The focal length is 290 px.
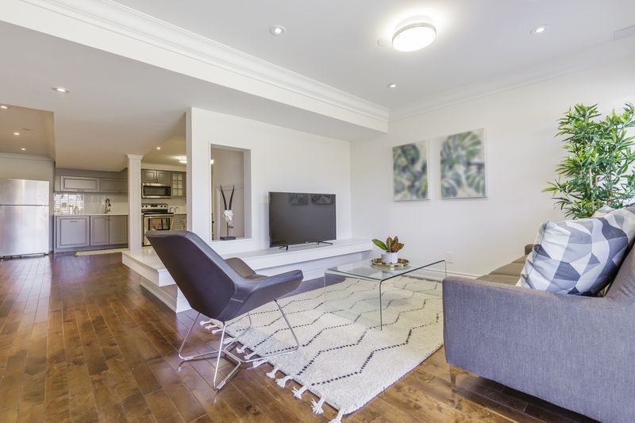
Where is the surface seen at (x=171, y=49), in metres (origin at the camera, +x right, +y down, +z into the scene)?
(-1.25, -1.38, 2.48)

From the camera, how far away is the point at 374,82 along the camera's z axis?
3529 mm

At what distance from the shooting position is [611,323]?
3.72ft

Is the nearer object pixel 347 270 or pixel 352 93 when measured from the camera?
pixel 347 270

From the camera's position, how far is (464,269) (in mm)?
3824

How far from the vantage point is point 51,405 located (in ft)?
4.98

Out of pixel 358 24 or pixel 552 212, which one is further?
pixel 552 212

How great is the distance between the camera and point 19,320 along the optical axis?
2717mm

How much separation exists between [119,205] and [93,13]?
26.1 ft

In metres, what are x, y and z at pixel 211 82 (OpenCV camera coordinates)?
(-0.99, -1.20, 2.73)

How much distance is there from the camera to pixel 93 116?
362 cm

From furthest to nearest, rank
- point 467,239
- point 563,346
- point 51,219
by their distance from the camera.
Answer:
point 51,219, point 467,239, point 563,346

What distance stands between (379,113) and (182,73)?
2828 mm

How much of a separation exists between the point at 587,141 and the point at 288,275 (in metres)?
2.89

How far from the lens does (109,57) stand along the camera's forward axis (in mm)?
2270

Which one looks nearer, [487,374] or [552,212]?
[487,374]

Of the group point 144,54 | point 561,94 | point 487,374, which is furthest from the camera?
point 561,94

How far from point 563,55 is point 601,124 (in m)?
1.00

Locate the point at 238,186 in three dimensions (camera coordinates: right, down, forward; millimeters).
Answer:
(-1156, -360, 4270)

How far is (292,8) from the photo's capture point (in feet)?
7.31

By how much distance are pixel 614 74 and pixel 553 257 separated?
9.28ft

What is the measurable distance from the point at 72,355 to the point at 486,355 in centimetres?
265

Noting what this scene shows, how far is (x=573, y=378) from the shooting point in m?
1.21
